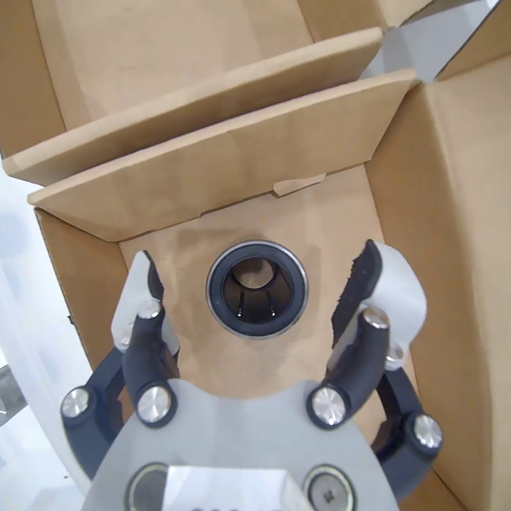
Give me the signed offset of the inner bearing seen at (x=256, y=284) from the camera along each of the axes x right, y down, z forward, in metres.
(0.003, 0.028, 0.180)
What translation vector, in metres, points from the camera to the metal tube? Axes: x right, y down, z forward.
(-0.183, 0.109, 0.154)
